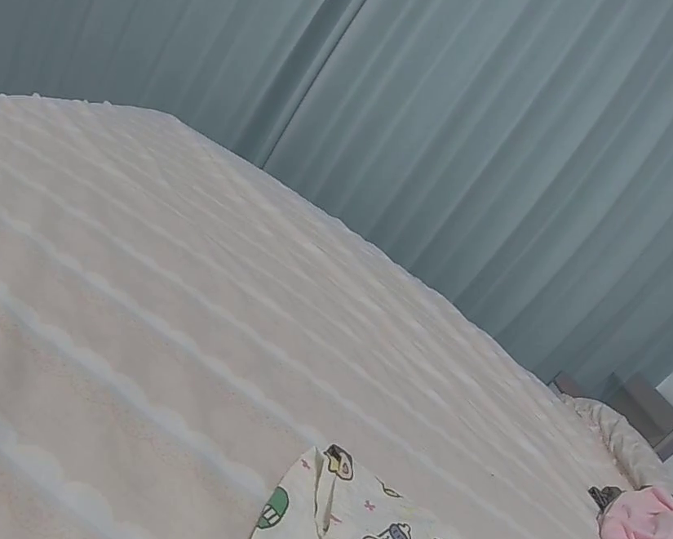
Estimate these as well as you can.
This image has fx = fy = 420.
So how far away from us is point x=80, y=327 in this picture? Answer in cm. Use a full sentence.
The depth of point x=80, y=327 is 23.3 centimetres.
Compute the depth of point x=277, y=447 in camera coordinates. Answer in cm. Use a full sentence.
From where the picture was taken, point x=277, y=447 is about 25.2 centimetres away.
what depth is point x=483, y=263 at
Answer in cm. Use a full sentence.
The distance between the lens and point x=483, y=263 is 146.3 centimetres.
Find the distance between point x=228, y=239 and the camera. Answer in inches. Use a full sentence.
Relative to the camera, point x=228, y=239 sits at a depth of 21.0 inches.
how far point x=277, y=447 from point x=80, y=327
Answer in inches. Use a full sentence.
The actual distance between point x=277, y=447 and point x=80, y=327 is close to 5.9 inches.
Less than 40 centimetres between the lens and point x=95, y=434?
yes
